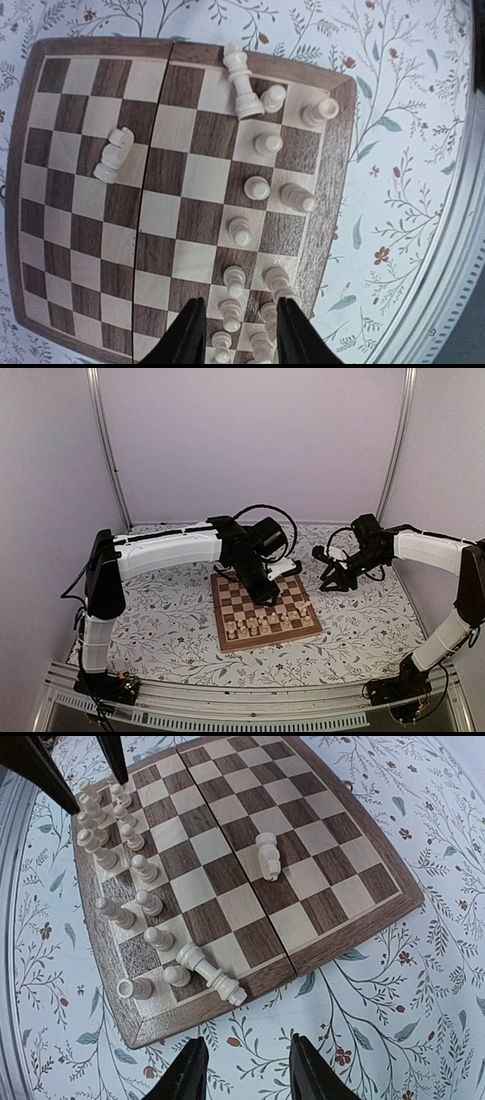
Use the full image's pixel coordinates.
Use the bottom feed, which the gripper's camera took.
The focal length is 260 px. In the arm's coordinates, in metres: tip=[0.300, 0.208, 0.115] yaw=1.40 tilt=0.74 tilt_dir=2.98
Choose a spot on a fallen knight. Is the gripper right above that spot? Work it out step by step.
Fallen knight: at (267, 856)
Spot straight below the gripper: (247, 1020)
Offset right in the picture ≈ 0.018 m
Offset up in the picture ≈ 0.122 m
Picture right, in the arm's axes = (cos(yaw), sin(yaw)) = (cos(1.40), sin(1.40)) = (0.170, 0.985)
Picture up, in the arm's axes = (-sin(yaw), cos(yaw)) = (-0.985, 0.170)
Move = offset right * picture right + offset up * picture up = 0.018 * (0.170, 0.985) + 0.122 * (-0.985, 0.170) = (-0.117, 0.038) m
Target = tip + move = (0.300, 0.208) + (-0.117, 0.038) = (0.183, 0.246) m
Distance to move = sqrt((-0.117)^2 + 0.038^2) = 0.123 m
Lined up (within 0.02 m)? 0.123 >= 0.02, so no
